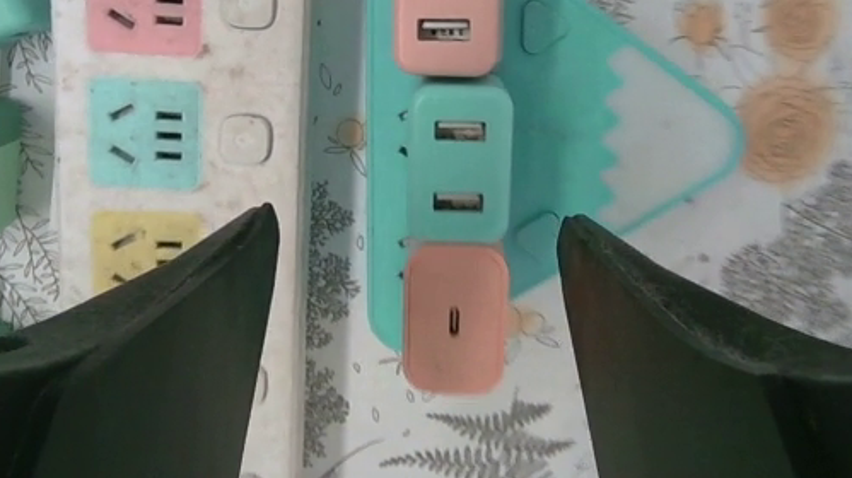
> Would at least one of these be false in the camera view: 'the teal power strip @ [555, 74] is right of the gripper', 'the gripper is left of the teal power strip'?
no
> One statement says the teal power strip is right of the image centre; another says it is left. Which should be rejected, the second or the first?
the second
